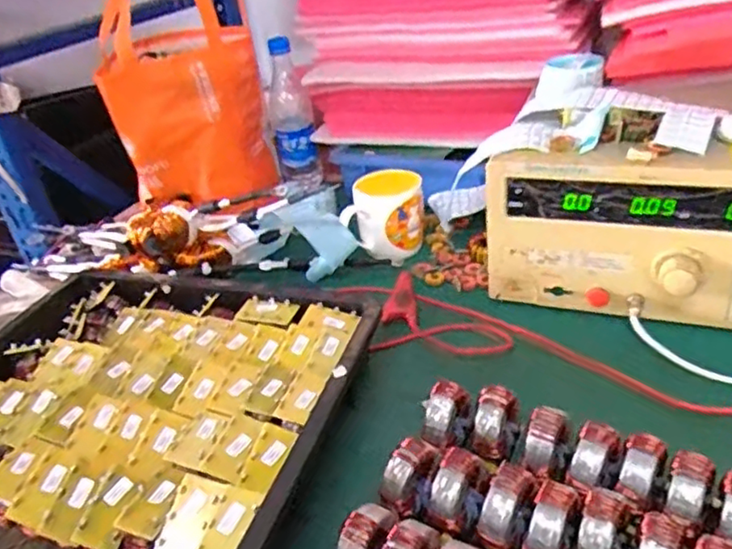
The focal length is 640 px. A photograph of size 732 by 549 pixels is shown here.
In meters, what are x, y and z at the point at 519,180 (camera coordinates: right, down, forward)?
(0.149, -0.091, 0.621)

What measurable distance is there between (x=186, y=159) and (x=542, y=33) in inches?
20.89

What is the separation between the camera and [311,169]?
1.03 m

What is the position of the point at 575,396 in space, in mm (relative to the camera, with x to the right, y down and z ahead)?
(198, 115, 606)

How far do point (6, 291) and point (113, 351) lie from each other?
310 millimetres

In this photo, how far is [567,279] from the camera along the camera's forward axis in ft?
2.17

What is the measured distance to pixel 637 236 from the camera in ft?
2.00

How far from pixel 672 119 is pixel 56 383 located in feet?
2.03

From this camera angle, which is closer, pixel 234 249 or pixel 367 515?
pixel 367 515

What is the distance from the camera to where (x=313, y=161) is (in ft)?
3.32

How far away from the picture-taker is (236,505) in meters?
0.43

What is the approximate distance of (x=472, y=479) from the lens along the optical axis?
0.46 metres

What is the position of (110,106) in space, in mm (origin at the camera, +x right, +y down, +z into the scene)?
(-337, -222, 846)

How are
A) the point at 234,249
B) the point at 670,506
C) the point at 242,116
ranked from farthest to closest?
1. the point at 242,116
2. the point at 234,249
3. the point at 670,506

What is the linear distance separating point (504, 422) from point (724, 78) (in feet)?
1.80

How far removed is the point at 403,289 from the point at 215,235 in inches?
10.09

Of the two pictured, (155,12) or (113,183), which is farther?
(113,183)

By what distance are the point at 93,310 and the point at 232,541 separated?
35.3 centimetres

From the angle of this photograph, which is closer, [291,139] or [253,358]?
[253,358]

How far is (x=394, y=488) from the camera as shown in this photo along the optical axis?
17.95 inches

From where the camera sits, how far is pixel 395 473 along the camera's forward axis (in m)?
0.46

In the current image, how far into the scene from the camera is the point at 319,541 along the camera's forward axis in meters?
0.47

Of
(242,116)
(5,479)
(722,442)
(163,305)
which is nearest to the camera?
(5,479)
